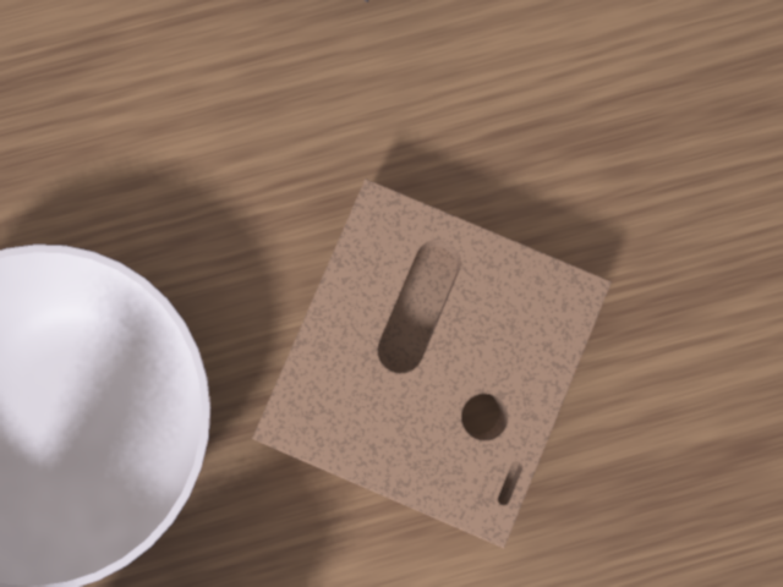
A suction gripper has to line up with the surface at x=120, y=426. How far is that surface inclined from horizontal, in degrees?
Approximately 0°.

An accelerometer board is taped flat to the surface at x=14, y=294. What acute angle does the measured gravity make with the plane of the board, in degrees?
Approximately 42°.

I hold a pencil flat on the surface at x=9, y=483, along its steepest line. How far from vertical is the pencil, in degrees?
Approximately 60°.

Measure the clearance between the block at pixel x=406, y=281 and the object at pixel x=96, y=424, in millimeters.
Approximately 18 mm.

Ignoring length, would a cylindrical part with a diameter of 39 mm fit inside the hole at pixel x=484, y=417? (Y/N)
N.

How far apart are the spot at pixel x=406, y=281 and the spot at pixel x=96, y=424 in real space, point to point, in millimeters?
Approximately 153 mm.

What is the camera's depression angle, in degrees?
Approximately 86°.

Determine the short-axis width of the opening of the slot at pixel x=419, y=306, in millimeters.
Approximately 20 mm.

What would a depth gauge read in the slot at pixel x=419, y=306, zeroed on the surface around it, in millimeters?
Approximately 21 mm.

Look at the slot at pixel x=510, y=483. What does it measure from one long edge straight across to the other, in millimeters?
Approximately 5 mm.

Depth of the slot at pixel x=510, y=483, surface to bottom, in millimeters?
Approximately 10 mm.

